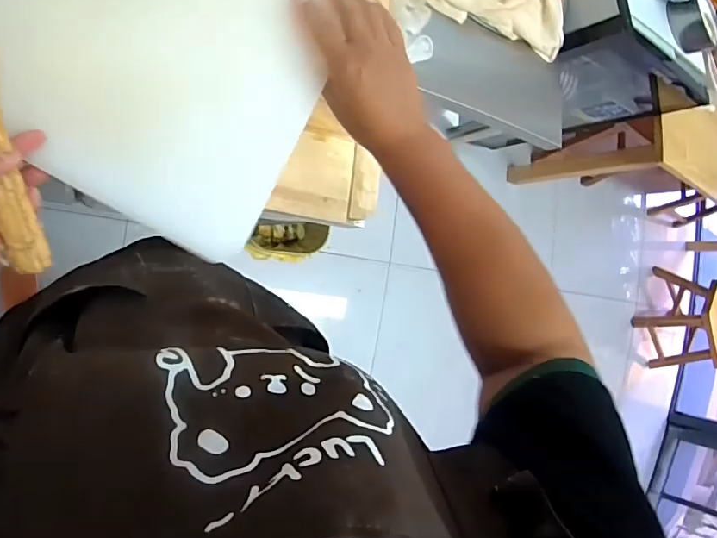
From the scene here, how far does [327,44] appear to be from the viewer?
44.4cm

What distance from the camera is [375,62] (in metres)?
0.419

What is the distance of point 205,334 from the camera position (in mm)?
375

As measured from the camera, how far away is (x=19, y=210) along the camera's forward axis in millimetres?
346

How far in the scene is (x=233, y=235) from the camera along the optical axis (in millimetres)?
429

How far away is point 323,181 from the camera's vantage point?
24.10 inches

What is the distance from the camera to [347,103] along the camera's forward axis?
17.22 inches
